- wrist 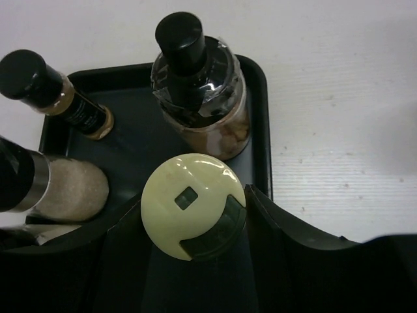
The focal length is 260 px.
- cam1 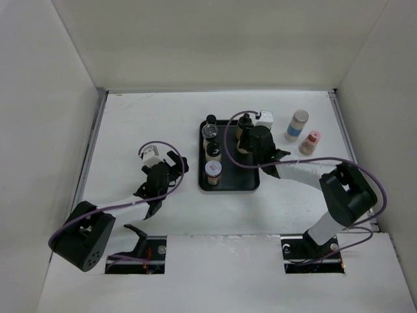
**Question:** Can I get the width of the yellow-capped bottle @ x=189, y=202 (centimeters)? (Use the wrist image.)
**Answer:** Approx. 4.6 cm.

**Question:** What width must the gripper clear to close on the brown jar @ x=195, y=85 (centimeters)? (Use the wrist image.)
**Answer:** Approx. 5.6 cm.

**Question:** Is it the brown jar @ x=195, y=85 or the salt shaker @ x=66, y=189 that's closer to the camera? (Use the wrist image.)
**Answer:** The brown jar.

